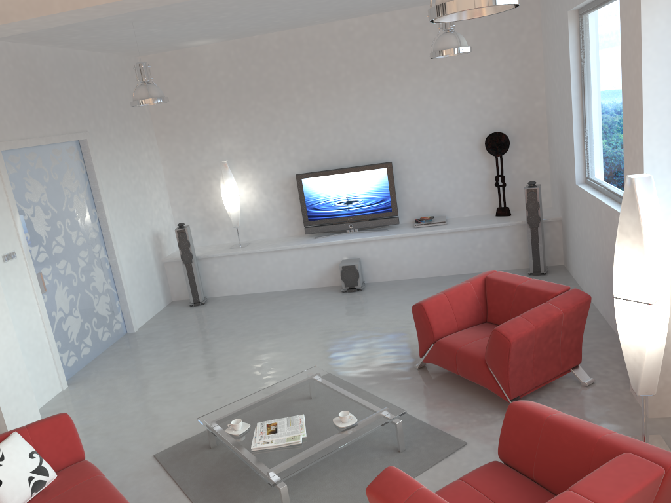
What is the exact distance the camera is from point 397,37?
7.70m

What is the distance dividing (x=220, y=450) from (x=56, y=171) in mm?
3808

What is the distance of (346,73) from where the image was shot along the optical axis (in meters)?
7.92

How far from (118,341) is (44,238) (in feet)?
5.60

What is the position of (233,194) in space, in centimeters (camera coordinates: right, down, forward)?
(-145, -81, 826)

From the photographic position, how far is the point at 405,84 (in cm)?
784

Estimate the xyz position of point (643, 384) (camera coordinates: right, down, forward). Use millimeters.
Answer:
(1895, 820, 3571)

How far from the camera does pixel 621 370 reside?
475 centimetres

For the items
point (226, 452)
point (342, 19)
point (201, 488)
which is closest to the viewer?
point (201, 488)

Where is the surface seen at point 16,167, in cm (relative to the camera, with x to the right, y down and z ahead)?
(-320, -84, 583)

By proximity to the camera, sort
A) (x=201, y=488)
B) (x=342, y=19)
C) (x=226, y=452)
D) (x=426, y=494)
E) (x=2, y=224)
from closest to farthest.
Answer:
1. (x=426, y=494)
2. (x=201, y=488)
3. (x=226, y=452)
4. (x=2, y=224)
5. (x=342, y=19)

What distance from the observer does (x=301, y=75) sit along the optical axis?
316 inches

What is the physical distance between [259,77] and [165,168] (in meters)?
1.98

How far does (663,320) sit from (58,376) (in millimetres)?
5492

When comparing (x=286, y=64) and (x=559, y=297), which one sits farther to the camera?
(x=286, y=64)

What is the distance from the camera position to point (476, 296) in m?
5.20

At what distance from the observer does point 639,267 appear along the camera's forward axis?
11.0ft

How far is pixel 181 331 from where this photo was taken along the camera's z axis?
23.7 feet

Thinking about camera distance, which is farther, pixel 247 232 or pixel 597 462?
pixel 247 232

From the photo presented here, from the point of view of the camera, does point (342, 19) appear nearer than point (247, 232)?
Yes

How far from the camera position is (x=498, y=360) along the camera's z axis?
4.27m

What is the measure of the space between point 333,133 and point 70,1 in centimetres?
459

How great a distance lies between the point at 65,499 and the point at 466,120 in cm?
640
